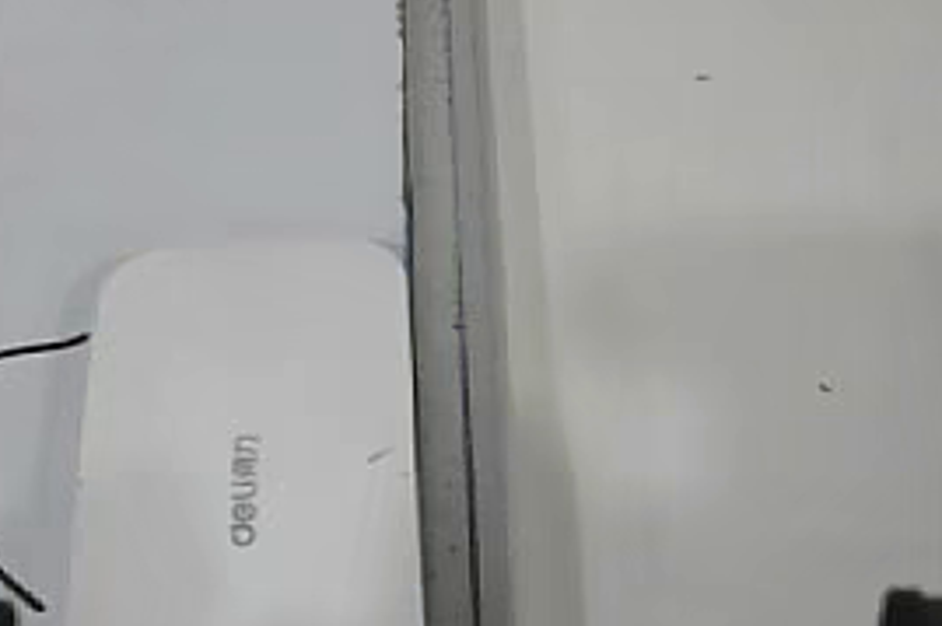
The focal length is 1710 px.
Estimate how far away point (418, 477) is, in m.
0.308
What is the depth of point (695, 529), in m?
0.345
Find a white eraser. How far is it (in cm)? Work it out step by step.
Location: (250, 571)
Edge pixels: (63, 583), (420, 567)
Size in pixels = √((420 - 63)² + (583 - 567)²) = 357 px
Real size ≈ 6.2 cm
Distance from the camera = focal length · real size / size in pixels = 1710 · 6.2 / 357 = 29.7 cm
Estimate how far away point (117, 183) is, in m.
0.390
